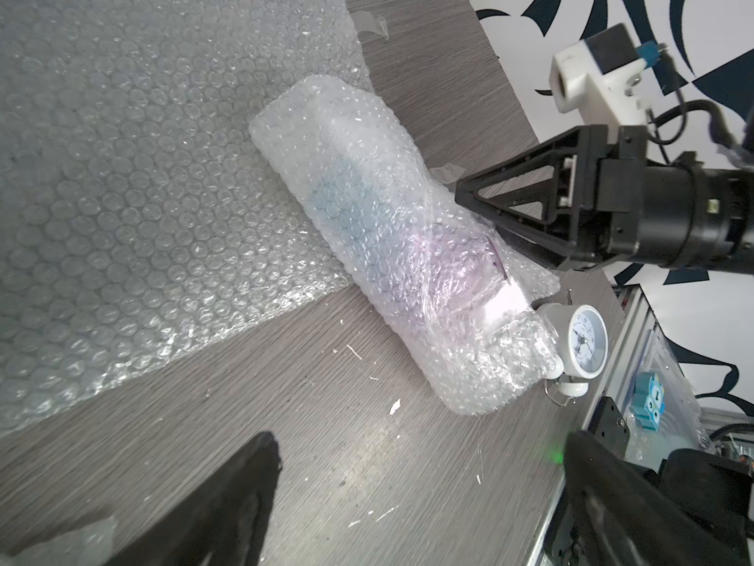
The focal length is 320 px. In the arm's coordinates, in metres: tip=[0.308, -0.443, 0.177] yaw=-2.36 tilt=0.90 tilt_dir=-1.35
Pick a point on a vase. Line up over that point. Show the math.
Vase: at (449, 255)
Where the gripper would land: (293, 401)
Gap right in the picture ≈ 0.063 m
Gap up in the picture ≈ 0.083 m
Picture right, in the arm's axes = (cos(yaw), sin(yaw)) = (cos(-2.36), sin(-2.36)) = (-0.710, -0.704)
Picture up, in the arm's axes = (-sin(yaw), cos(yaw)) = (0.704, -0.710)
Move = gap right * picture right + gap up * picture up = 0.063 * (-0.710, -0.704) + 0.083 * (0.704, -0.710) = (0.014, -0.103) m
Target = tip + move = (0.308, -0.443) + (0.014, -0.103) = (0.322, -0.546) m
Distance to move = sqrt(0.014^2 + (-0.103)^2) = 0.104 m
Lined up before the move (within 0.02 m)? 0.104 >= 0.02, so no
